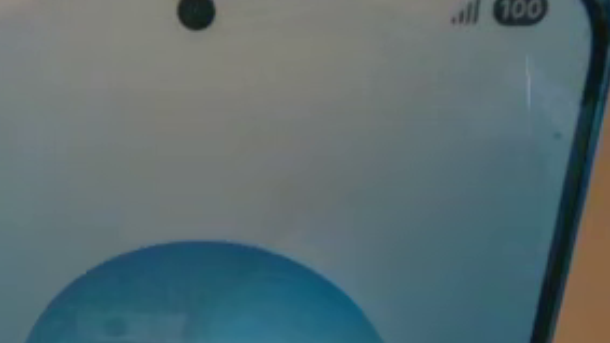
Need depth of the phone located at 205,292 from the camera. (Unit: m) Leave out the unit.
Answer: 0.072
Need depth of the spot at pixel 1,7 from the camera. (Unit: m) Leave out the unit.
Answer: 0.062
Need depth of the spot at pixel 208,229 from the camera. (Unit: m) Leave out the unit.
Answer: 0.070
